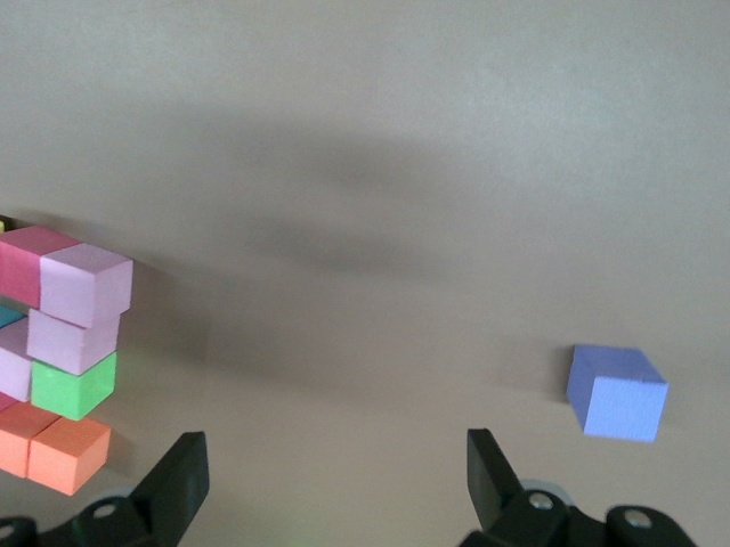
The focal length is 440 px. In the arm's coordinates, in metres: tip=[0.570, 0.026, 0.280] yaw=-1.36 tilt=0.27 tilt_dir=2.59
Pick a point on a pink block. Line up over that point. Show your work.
Pink block: at (84, 278)
Spot straight below the gripper: (407, 249)
Gap right in the image: about -0.312 m
Gap up in the image: about -0.024 m
Image right, in the arm's axes = (cos(yaw), sin(yaw)) = (cos(-1.36), sin(-1.36)) = (0.209, -0.978)
Image up, in the arm's axes = (-sin(yaw), cos(yaw)) = (0.978, 0.209)
Move = gap right * image right + gap up * image up = -0.312 * (0.209, -0.978) + (-0.024) * (0.978, 0.209) = (-0.089, 0.300) m
Goal = tip + move = (0.570, 0.026) + (-0.089, 0.300) = (0.481, 0.326) m
Distance to move = sqrt((-0.089)^2 + 0.300^2) = 0.313 m
Lined up before the move (within 0.02 m)? 0.313 >= 0.02, so no
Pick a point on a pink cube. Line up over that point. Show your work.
Pink cube: at (62, 344)
Spot straight below the gripper: (407, 249)
Gap right in the image: about -0.358 m
Gap up in the image: about -0.100 m
Image right, in the arm's axes = (cos(yaw), sin(yaw)) = (cos(-1.36), sin(-1.36)) = (0.209, -0.978)
Image up, in the arm's axes = (-sin(yaw), cos(yaw)) = (0.978, 0.209)
Move = gap right * image right + gap up * image up = -0.358 * (0.209, -0.978) + (-0.100) * (0.978, 0.209) = (-0.173, 0.329) m
Goal = tip + move = (0.570, 0.026) + (-0.173, 0.329) = (0.397, 0.355) m
Distance to move = sqrt((-0.173)^2 + 0.329^2) = 0.372 m
Lined up before the move (within 0.02 m)? 0.372 >= 0.02, so no
